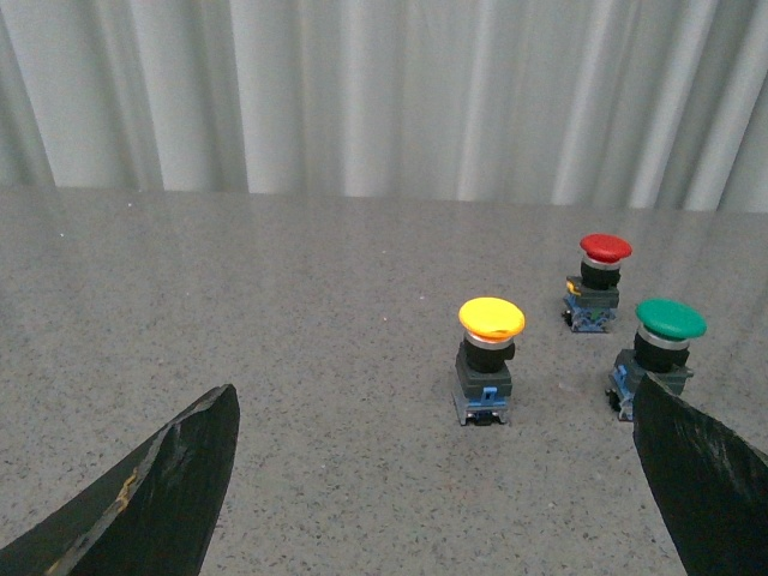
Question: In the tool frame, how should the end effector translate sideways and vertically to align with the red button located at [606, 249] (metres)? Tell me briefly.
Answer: You'd move 0.161 metres right and 0.082 metres down.

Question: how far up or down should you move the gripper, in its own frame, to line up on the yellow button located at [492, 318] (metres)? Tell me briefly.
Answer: Go 0.083 metres down.

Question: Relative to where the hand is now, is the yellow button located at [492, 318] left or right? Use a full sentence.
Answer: With respect to the fingers, the yellow button located at [492, 318] is located on the right.

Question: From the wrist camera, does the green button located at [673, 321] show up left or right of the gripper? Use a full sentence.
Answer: For alignment with the green button located at [673, 321], the direction of travel is right.

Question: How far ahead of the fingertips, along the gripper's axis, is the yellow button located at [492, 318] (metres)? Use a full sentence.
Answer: In the pointing direction, the distance still to close between the jaws and the yellow button located at [492, 318] is 0.159 metres.

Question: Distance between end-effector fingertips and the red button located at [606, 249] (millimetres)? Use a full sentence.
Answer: Measured from the fingertips, the red button located at [606, 249] is 312 millimetres away.

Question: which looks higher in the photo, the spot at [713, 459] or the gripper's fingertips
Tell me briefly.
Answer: In the photo, the gripper's fingertips appear higher than the spot at [713, 459].

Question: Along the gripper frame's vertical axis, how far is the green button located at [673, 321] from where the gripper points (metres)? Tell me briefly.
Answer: It's 0.082 metres down in the gripper's frame.

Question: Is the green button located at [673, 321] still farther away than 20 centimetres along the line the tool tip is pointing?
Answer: No

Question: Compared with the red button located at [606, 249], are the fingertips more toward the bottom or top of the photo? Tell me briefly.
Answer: The fingertips are closer to the bottom edge than the red button located at [606, 249].

